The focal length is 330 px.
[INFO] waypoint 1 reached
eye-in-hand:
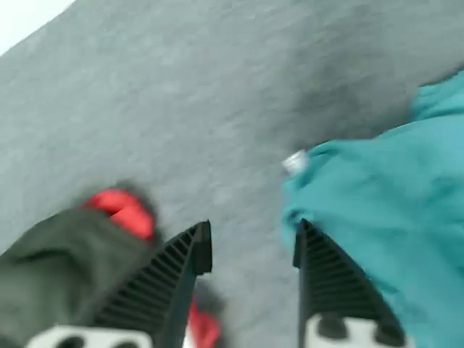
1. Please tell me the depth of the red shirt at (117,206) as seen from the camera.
242 mm
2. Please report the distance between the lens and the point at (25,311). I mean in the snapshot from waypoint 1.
205 mm
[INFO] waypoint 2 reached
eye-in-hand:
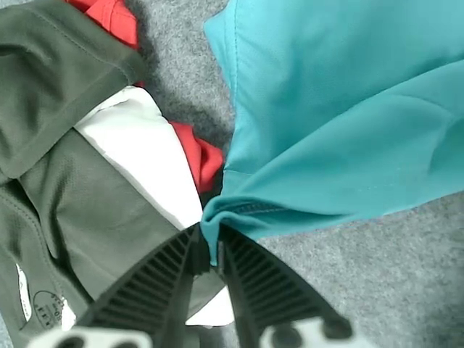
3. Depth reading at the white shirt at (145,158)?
160 mm
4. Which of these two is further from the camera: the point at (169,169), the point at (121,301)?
The point at (169,169)
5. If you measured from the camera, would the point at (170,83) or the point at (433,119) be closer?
The point at (433,119)
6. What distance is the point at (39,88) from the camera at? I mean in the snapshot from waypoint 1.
303 mm
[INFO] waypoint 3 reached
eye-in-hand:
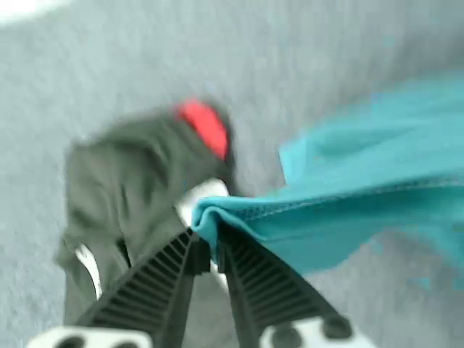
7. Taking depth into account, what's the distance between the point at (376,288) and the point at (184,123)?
203 mm
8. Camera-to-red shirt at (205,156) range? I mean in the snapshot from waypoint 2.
168 mm
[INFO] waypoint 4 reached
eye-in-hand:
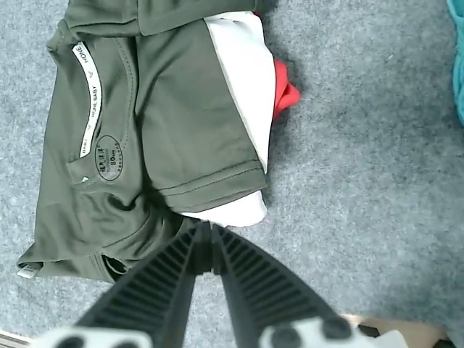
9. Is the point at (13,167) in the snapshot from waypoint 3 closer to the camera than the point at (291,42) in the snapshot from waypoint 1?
No
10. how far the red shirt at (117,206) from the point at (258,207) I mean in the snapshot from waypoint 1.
103 mm
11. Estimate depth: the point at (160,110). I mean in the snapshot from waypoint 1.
269 mm
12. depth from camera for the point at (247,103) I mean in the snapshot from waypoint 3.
293 mm
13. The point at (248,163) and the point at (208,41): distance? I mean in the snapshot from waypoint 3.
126 mm
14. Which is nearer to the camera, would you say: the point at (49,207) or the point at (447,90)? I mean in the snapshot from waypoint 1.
The point at (447,90)
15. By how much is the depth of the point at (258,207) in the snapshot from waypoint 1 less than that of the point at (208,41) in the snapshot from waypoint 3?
69 mm
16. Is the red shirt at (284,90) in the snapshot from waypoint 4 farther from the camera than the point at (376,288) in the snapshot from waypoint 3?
No
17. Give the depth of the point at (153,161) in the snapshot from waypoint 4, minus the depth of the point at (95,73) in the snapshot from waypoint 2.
30 mm
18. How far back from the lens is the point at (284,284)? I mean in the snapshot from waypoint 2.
93 mm
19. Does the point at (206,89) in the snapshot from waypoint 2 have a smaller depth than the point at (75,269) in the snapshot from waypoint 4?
Yes
